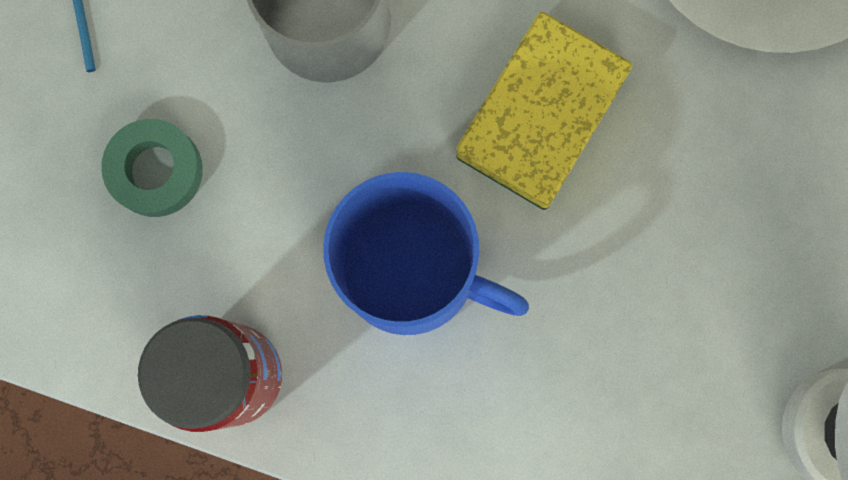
Does the spot at pixel <531, 170> appear closer to the camera than the jar at <208, 374> in this picture?
(A) No
(B) Yes
Answer:
A
the spot at pixel <89, 428> vs the spot at pixel <274, 44>, which is further away
(A) the spot at pixel <274, 44>
(B) the spot at pixel <89, 428>
Answer:
B
Could you estimate how far the mug at <408, 255> is from the camera?
(A) 75.1 cm
(B) 142.5 cm
Answer:
A
Order the spot at pixel <318, 140> and the spot at pixel <441, 314> by distance to the camera: which is closest?
(A) the spot at pixel <318, 140>
(B) the spot at pixel <441, 314>
Answer:
B
How far away from the viewer does the sponge at <543, 110> sit?
(A) 50.1 cm
(B) 23.1 cm
(C) 73.7 cm
(D) 34.0 cm
Answer:
C
what depth is the spot at pixel <551, 89> at
(A) 46.8 cm
(B) 73.9 cm
Answer:
B
Estimate how far from the lens the spot at pixel <512, 19> is.
(A) 77.4 cm
(B) 132.3 cm
(C) 387.3 cm
(D) 226.4 cm
Answer:
A
